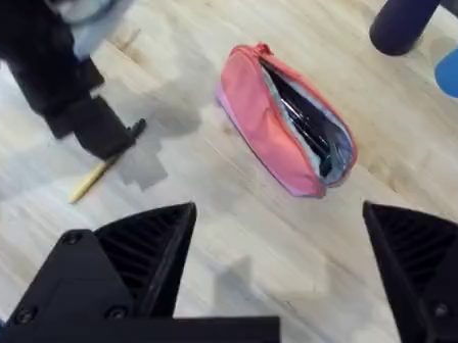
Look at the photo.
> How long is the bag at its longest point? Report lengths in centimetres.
approximately 22.5 cm
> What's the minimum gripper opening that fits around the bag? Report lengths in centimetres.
approximately 11.9 cm
